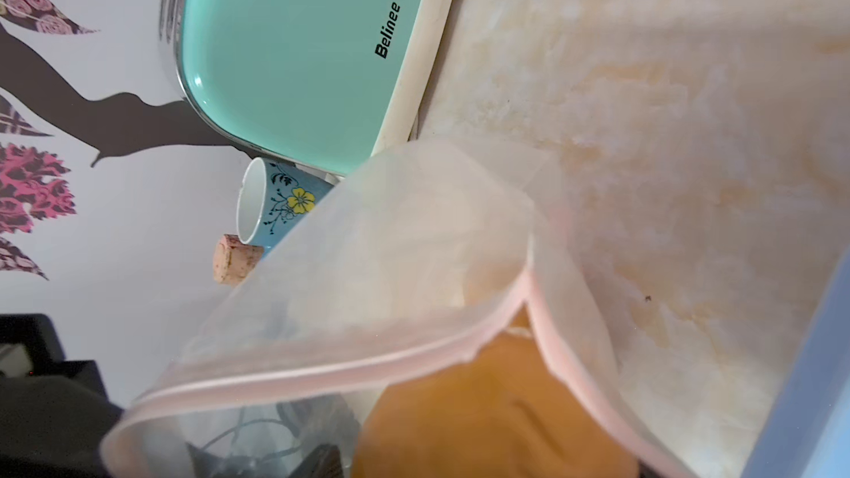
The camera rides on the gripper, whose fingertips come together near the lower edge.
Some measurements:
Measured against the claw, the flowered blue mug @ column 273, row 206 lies left.
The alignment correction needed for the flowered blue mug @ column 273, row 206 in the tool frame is 195 mm left and 43 mm down.
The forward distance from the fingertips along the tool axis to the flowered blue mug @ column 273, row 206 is 276 mm.
